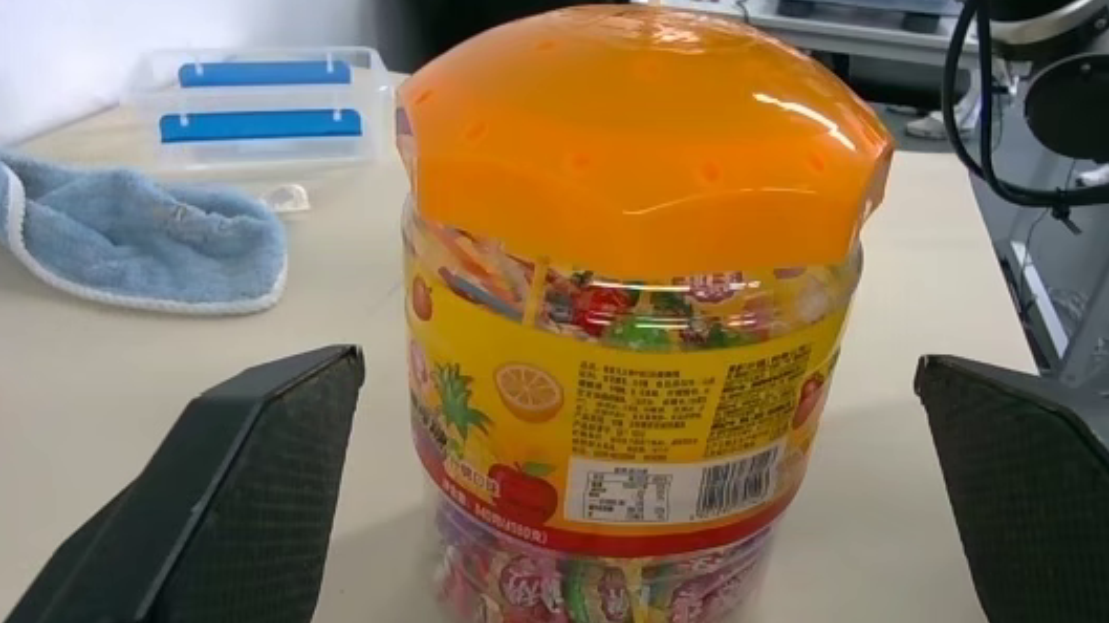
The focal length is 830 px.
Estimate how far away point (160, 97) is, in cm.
57.2
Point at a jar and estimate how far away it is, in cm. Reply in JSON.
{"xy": [632, 445], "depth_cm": 19.0}
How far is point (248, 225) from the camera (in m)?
0.488
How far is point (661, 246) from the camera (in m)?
0.172
